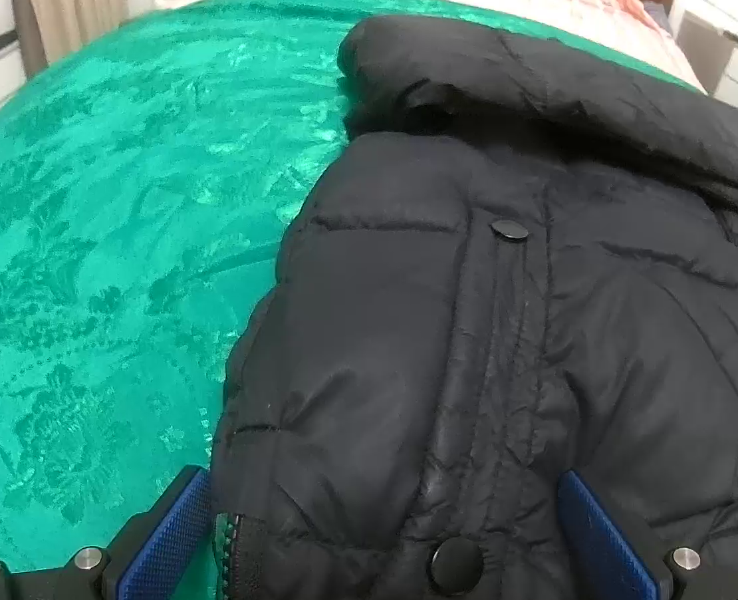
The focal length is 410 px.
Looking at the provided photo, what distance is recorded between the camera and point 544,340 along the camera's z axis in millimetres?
111

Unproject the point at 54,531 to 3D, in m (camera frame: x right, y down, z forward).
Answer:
(-0.106, 0.071, 0.089)

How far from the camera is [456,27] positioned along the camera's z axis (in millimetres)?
252

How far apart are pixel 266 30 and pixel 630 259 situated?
52.7cm

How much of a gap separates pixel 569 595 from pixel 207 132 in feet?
1.01

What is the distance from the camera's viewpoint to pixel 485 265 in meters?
0.13

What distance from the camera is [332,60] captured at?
35.8 centimetres

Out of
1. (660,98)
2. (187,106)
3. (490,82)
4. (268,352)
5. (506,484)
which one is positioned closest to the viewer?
(506,484)

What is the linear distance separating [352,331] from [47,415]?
12.2 cm

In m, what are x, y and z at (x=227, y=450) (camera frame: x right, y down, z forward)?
(-0.038, 0.039, 0.100)

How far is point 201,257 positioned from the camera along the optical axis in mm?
169

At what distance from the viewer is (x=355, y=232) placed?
145 millimetres

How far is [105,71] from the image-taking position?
386 mm

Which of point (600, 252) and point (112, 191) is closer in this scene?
point (600, 252)

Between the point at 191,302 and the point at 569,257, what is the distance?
14.3 cm

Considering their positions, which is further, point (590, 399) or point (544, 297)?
point (544, 297)

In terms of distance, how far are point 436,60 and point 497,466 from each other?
0.20 meters

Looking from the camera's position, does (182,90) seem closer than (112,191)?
No

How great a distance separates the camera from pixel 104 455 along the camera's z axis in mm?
110

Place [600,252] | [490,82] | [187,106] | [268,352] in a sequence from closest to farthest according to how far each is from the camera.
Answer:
[268,352], [600,252], [490,82], [187,106]

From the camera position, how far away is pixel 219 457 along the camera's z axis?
0.330ft

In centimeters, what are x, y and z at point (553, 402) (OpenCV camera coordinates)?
(4.9, 2.6, 9.9)

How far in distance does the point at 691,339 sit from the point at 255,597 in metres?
0.15
